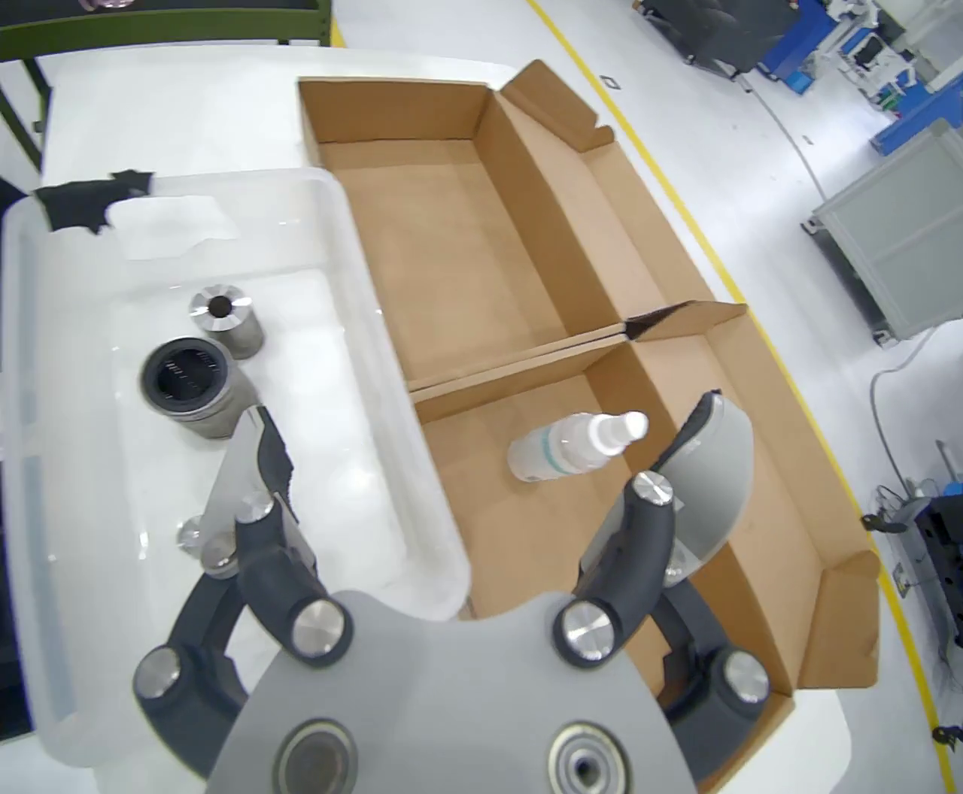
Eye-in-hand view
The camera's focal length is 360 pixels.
Judging by eye, the slotted cylinder near <227, 320> is 0.244 m from the camera.
The span of the spray bottle near <564, 452> from edge to edge is 0.041 m.
From the slotted cylinder near <227, 320> to the spray bottle near <564, 452> it is 0.245 m.
